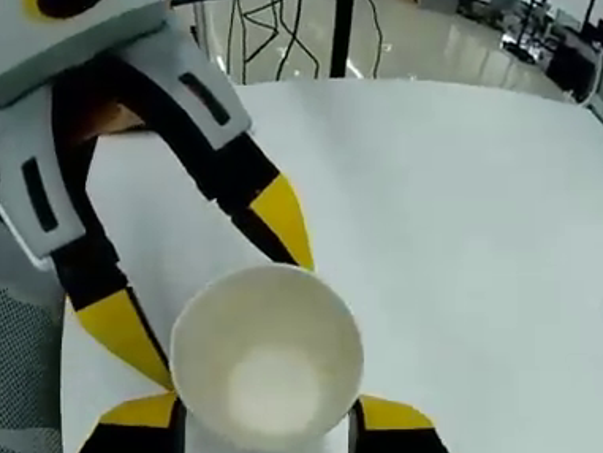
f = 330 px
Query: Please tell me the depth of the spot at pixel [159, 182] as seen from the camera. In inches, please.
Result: approx. 13.0 inches
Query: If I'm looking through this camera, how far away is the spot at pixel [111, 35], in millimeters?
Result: approx. 89 millimeters
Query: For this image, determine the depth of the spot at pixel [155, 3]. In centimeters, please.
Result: approx. 8.8 centimeters
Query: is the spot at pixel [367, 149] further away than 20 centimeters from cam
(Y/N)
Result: Y
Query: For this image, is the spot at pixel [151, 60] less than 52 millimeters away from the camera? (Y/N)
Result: N
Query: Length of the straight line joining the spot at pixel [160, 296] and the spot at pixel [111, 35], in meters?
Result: approx. 0.212 meters
